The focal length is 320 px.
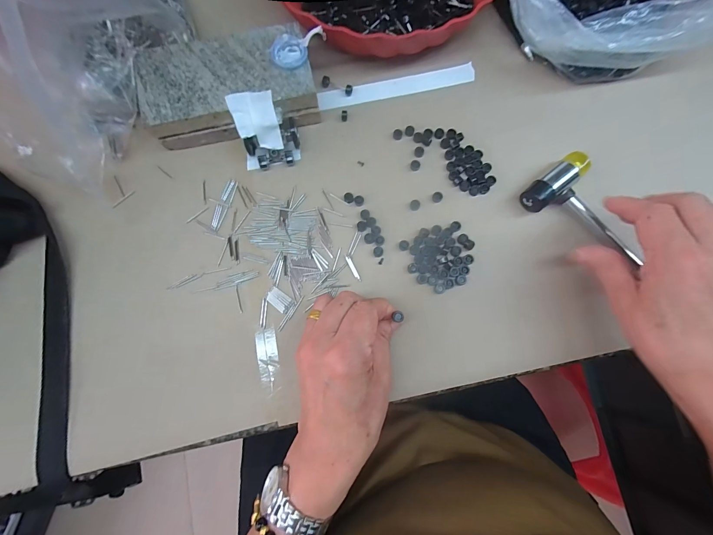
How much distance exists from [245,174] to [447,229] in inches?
7.61

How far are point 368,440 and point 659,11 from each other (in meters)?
0.41

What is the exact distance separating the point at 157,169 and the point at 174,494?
1253 mm

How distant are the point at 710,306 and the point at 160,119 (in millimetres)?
408

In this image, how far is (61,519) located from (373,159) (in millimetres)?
1251

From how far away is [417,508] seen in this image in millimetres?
237

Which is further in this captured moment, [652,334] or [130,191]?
[130,191]

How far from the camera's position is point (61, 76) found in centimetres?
25.6

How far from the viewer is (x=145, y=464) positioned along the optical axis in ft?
3.30

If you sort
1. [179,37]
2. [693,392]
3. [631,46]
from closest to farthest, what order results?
1. [693,392]
2. [631,46]
3. [179,37]

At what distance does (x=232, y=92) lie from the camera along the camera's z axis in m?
0.27

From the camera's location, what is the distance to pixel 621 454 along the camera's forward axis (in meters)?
0.45

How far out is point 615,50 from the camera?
267 mm

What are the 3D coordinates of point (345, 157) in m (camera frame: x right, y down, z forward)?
(-0.011, -0.105, 0.301)

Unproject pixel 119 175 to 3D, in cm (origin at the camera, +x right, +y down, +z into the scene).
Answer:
(-21.9, -8.5, 29.2)

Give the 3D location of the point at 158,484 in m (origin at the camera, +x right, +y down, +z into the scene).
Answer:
(-0.659, 0.722, 1.049)

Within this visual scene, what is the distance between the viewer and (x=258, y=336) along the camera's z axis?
269 mm

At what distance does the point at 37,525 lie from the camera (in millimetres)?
796

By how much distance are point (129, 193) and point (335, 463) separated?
0.29 metres

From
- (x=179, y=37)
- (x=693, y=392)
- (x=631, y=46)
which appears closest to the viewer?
(x=693, y=392)

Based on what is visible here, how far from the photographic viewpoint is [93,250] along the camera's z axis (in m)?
0.28

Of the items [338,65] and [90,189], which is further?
[338,65]
